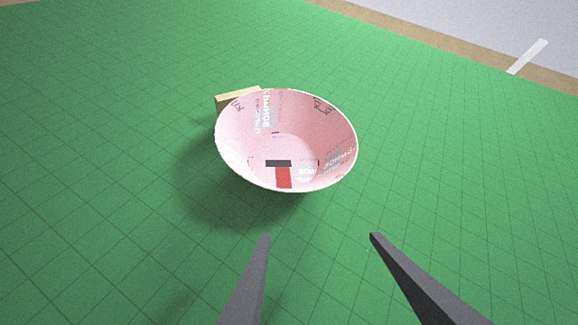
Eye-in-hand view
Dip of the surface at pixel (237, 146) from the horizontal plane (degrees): 57
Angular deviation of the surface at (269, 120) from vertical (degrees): 34
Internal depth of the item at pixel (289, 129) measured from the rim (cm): 5.2
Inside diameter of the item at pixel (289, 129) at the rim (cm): 15.7
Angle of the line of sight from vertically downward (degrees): 38
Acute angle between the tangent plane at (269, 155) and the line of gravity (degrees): 90
